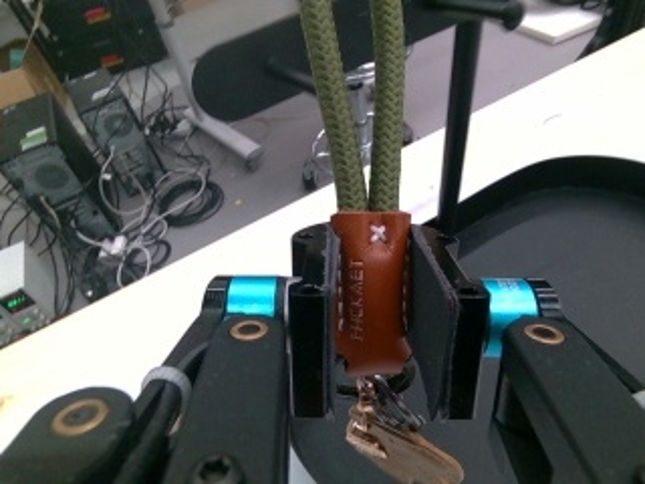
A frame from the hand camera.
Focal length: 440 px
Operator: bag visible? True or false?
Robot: False.
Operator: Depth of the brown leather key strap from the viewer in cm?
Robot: Around 8.7 cm.
